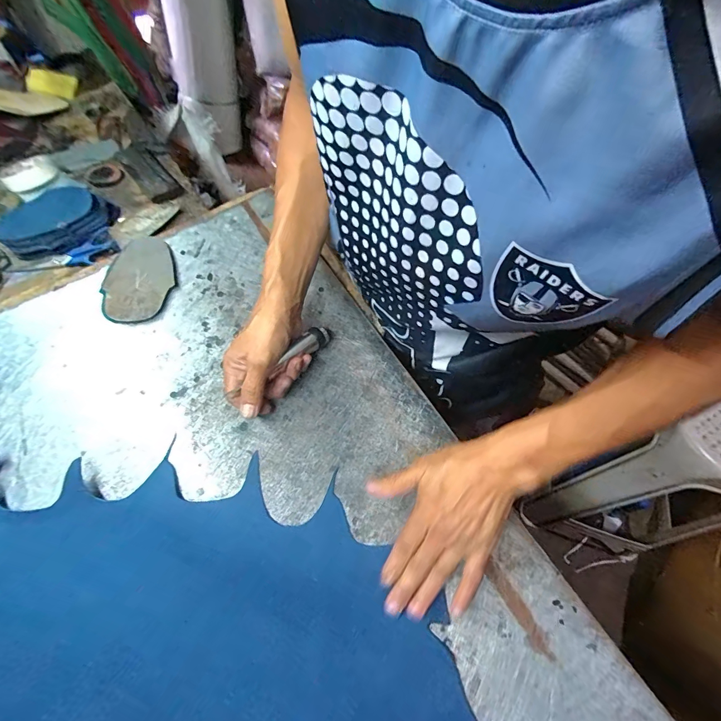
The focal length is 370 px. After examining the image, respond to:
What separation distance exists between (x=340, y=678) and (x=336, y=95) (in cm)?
45.7

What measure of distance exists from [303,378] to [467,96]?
33.2 centimetres

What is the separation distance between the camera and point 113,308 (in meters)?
0.482

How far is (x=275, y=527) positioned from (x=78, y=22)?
107.0cm

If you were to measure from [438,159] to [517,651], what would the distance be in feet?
1.345

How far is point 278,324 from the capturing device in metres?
0.386

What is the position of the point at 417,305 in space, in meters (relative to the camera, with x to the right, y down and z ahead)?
(0.053, -0.052, 0.343)

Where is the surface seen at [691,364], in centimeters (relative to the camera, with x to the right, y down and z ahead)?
(25.2, 0.3, 28.1)

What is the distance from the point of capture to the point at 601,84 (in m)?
0.149

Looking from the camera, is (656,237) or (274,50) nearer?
(656,237)

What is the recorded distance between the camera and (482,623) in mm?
342

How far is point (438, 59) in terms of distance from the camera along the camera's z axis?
7.01 inches

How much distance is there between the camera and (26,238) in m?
0.539

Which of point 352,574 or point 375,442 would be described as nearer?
point 352,574

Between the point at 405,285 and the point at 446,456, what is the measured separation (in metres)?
0.164

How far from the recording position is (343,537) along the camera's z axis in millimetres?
374

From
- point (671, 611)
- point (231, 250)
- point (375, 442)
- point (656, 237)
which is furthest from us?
point (671, 611)

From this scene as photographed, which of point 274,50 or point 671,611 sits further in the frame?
point 274,50

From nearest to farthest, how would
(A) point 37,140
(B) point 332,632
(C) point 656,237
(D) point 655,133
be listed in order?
1. (D) point 655,133
2. (C) point 656,237
3. (B) point 332,632
4. (A) point 37,140

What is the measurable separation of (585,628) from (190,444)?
1.422 ft

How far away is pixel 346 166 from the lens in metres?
0.288

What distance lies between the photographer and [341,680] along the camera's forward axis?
32.2cm

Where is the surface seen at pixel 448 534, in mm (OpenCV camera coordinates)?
(79, 156, 330)
